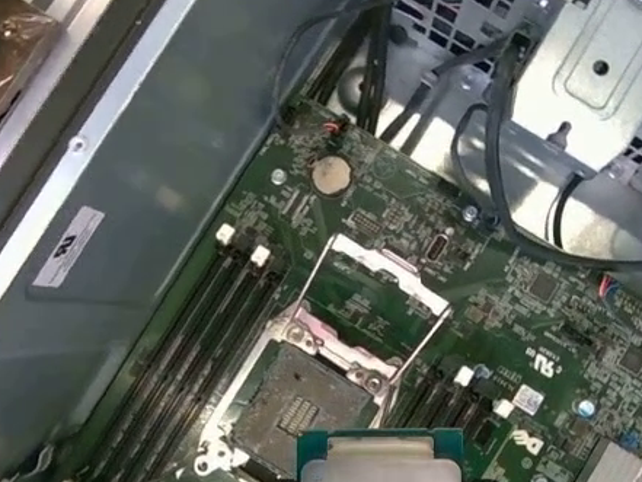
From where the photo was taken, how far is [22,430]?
242 mm

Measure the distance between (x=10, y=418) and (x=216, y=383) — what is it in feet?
0.31

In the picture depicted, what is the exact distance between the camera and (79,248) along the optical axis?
19.9 cm

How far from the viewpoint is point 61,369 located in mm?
242

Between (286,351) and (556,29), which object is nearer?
(556,29)

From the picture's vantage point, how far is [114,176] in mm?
189

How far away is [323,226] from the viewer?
11.82 inches

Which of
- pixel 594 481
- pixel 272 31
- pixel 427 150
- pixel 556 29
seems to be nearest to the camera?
pixel 556 29

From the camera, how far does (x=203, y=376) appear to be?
0.961ft

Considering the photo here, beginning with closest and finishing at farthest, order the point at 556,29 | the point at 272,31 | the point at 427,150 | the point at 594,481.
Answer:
the point at 556,29, the point at 272,31, the point at 594,481, the point at 427,150

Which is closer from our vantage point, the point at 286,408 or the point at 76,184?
the point at 76,184

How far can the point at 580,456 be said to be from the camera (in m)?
0.28

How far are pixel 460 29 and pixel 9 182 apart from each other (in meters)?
0.22

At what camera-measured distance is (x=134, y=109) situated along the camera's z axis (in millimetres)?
165

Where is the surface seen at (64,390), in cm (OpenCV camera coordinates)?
(-11.5, 6.8, 26.1)

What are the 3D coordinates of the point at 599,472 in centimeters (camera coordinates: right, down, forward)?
(13.5, 11.2, 26.7)

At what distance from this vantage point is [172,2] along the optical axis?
0.525 feet

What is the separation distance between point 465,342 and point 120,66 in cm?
20.6

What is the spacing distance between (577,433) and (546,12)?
197mm

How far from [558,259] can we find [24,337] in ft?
0.78

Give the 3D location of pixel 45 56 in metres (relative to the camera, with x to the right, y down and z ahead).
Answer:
(-0.158, -0.106, 0.346)

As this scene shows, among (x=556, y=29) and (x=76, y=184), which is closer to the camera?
(x=76, y=184)

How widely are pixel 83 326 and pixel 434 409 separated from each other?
0.17 metres
